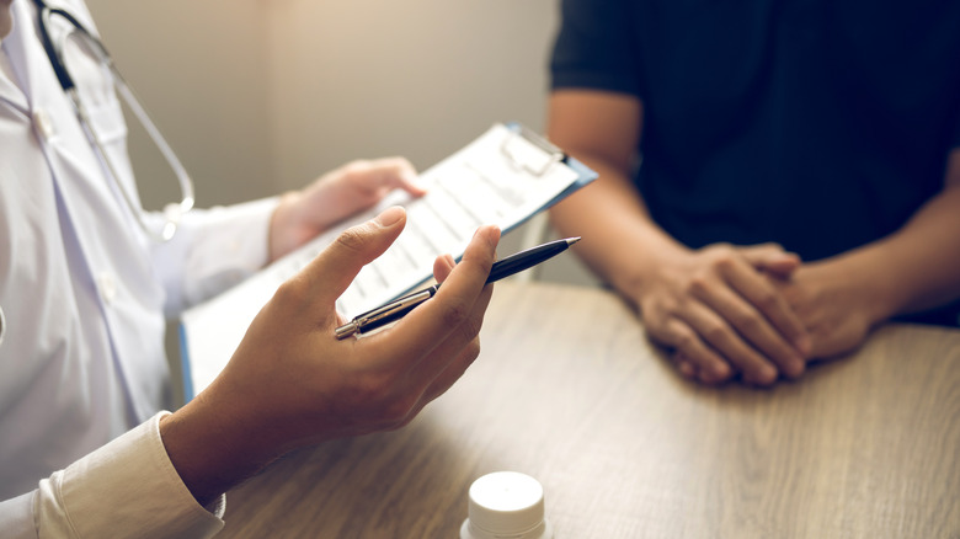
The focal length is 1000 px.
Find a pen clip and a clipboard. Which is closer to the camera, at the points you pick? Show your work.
Pen clip: pixel (384, 314), depth ~ 49.4 cm
Clipboard: pixel (405, 266), depth ~ 61.8 cm
Comparison: 49.4 < 61.8
Closer to the camera: pen clip
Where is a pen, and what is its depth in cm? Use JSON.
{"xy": [426, 294], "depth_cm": 50.5}
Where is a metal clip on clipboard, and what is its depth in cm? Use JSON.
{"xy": [528, 156], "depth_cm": 65.3}
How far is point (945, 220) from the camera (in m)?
0.793
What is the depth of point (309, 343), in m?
0.477
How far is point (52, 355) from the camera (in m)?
0.575
